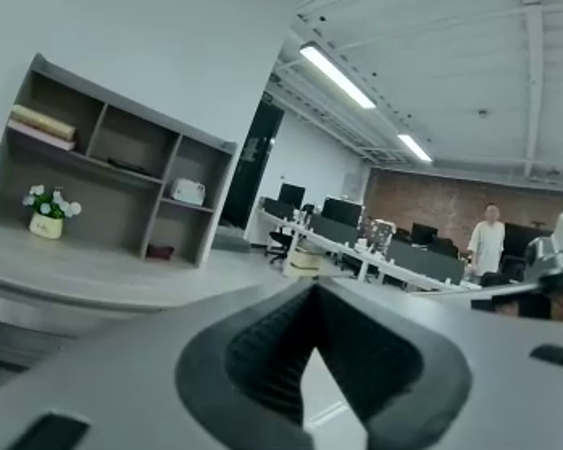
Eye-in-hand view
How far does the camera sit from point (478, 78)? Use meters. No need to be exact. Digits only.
1.77
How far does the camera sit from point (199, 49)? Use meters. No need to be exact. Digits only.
0.90
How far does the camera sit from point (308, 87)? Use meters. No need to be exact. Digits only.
3.29
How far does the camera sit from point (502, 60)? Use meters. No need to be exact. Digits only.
1.37
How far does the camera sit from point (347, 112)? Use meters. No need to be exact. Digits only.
3.79
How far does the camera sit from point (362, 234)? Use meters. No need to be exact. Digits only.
3.01
